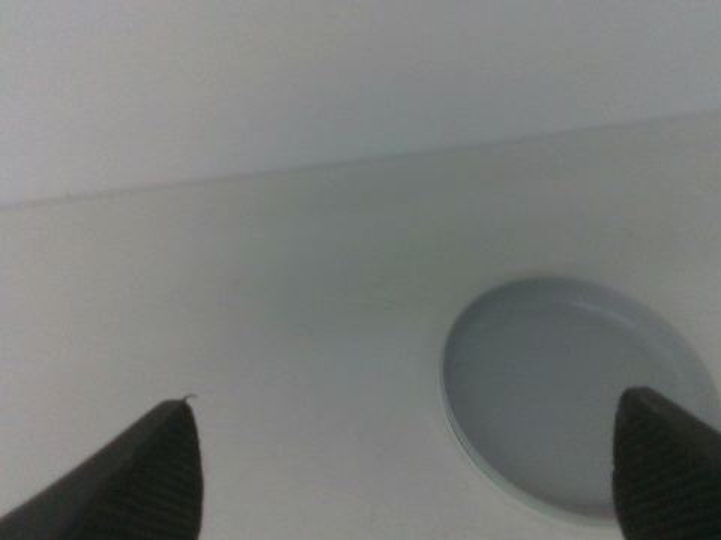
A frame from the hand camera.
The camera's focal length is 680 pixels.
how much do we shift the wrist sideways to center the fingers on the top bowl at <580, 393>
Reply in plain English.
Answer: Taken left-right from the claw, the top bowl at <580, 393> is located 135 mm to the right.
